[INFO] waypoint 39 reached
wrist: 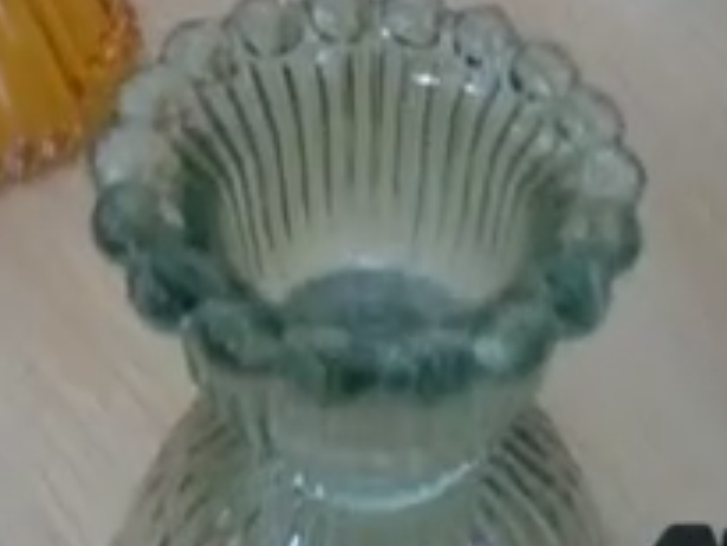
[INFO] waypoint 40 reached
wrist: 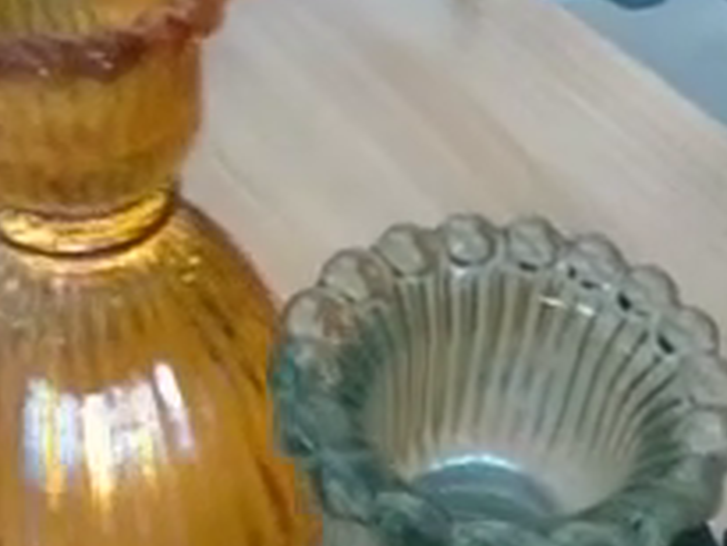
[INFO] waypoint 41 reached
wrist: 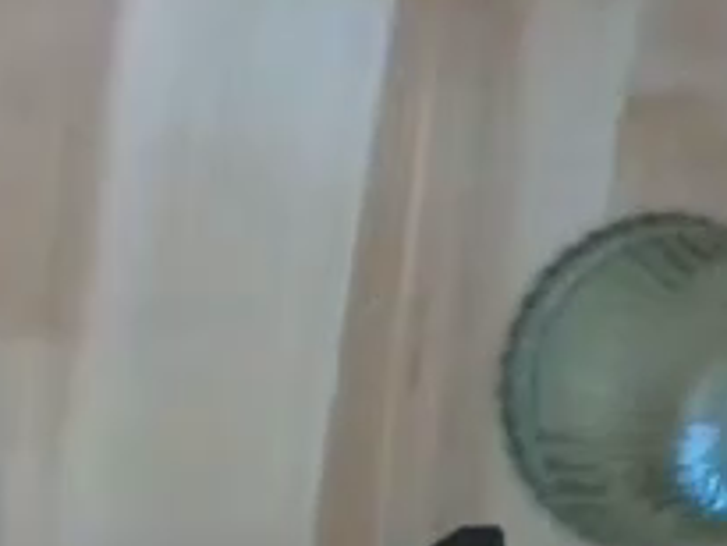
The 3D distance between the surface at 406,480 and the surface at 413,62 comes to 7.8 centimeters.
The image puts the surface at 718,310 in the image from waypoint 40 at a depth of 22.6 centimeters.
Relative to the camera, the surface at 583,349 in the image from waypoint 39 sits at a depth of 18.1 centimeters.
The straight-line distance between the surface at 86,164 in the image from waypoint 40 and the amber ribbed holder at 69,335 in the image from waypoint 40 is 2.8 centimeters.
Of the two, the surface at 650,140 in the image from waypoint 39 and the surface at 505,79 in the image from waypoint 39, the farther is the surface at 650,140 in the image from waypoint 39.
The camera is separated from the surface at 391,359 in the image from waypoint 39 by 8.8 centimeters.
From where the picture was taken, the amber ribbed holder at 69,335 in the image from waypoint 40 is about 15.6 centimeters away.
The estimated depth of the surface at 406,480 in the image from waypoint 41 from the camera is 22.2 centimeters.
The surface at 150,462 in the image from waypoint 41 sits 21.6 centimeters from the camera.
